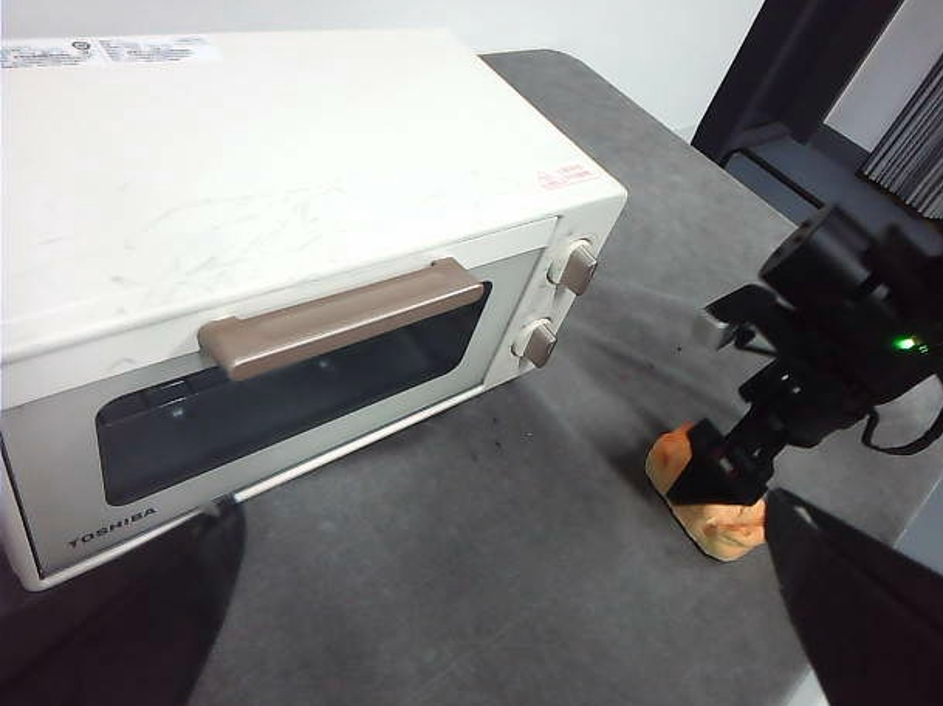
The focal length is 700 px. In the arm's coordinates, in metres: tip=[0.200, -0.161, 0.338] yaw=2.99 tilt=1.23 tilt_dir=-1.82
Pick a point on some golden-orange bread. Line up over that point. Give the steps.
Golden-orange bread: pixel (728, 528)
Spot straight below the gripper: below the picture
Error right in the picture ≈ 0.234 m
Error up in the picture ≈ 0.222 m
Picture right, in the arm's axes = (cos(yaw), sin(yaw)) = (cos(2.99), sin(2.99)) = (-0.989, 0.151)
Picture up, in the arm's axes = (-sin(yaw), cos(yaw)) = (-0.151, -0.989)
Move = error right × picture right + error up × picture up = 0.234 × (-0.989, 0.151) + 0.222 × (-0.151, -0.989) = (-0.265, -0.184) m
Goal = tip + move = (0.200, -0.161) + (-0.265, -0.184) = (-0.065, -0.345) m
Distance to move = √((-0.265)² + (-0.184)²) = 0.323 m
Lined up before the move (within 0.02 m)? 0.323 ≥ 0.02, so no
